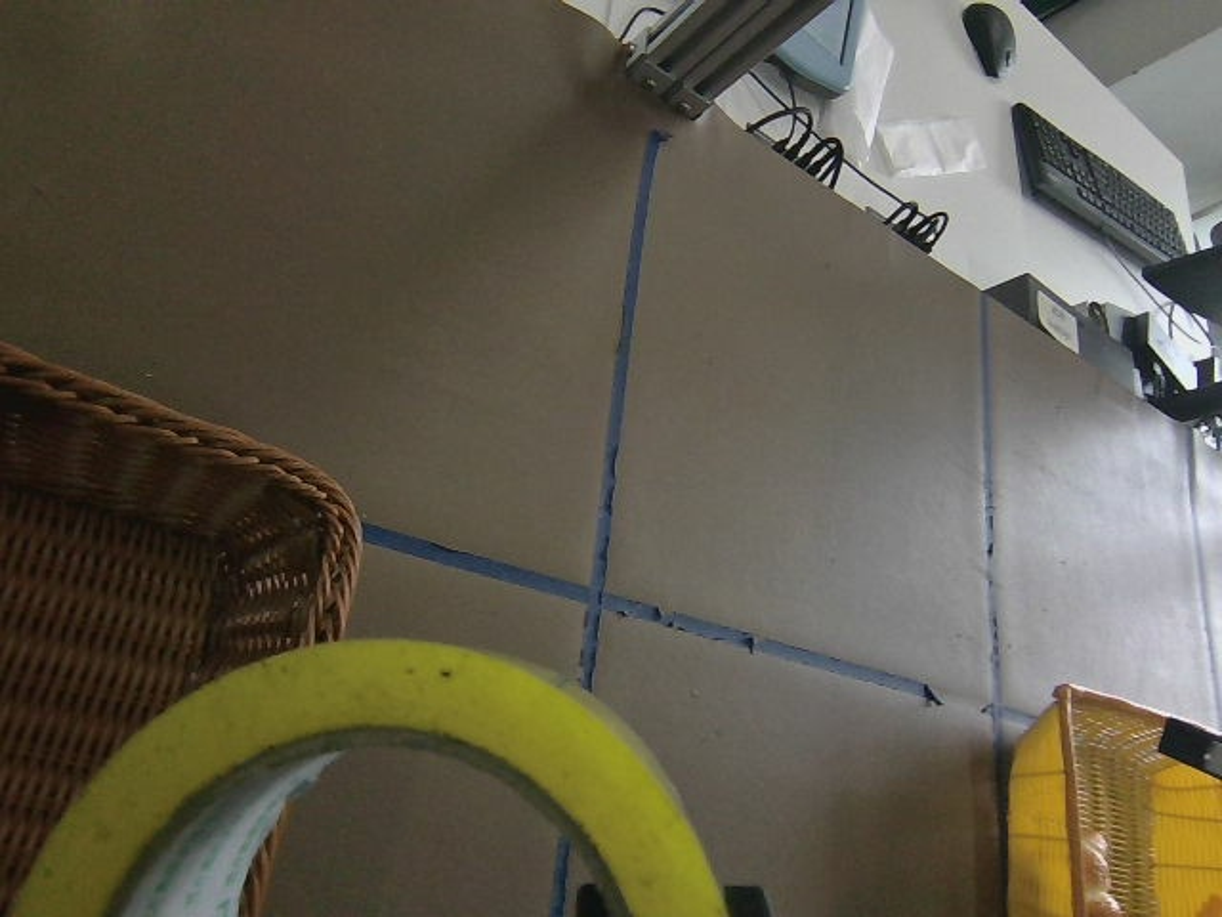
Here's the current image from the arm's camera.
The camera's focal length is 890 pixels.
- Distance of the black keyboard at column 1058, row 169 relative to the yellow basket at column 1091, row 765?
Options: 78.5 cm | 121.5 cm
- 78.5 cm
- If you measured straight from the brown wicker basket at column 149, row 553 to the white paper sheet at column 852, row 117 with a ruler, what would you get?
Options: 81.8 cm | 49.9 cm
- 81.8 cm
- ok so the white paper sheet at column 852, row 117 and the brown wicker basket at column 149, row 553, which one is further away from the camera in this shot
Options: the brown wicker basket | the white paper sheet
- the white paper sheet
